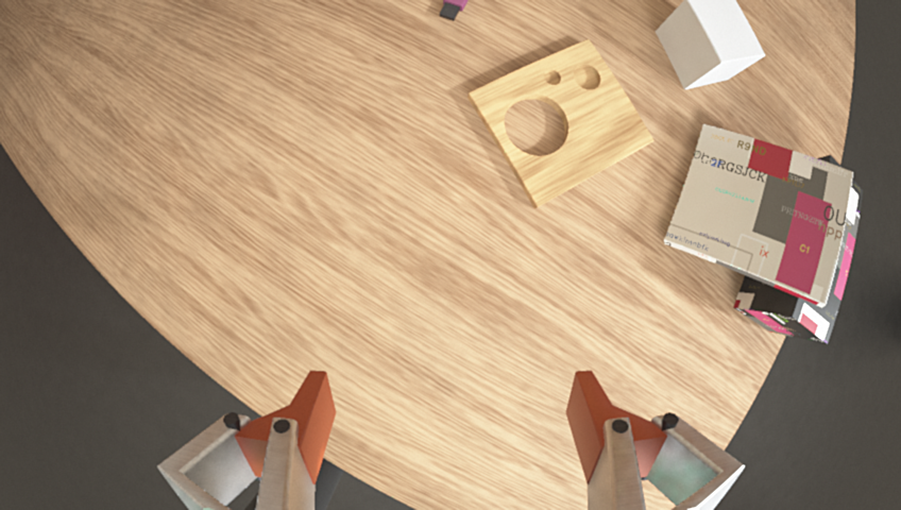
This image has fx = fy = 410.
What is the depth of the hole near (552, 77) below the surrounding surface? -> 5 mm.
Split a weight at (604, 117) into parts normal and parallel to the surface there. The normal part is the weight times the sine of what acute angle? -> 90 deg.
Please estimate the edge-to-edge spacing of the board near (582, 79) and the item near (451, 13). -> 59 mm.
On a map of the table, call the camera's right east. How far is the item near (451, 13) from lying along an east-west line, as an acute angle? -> 68 deg.
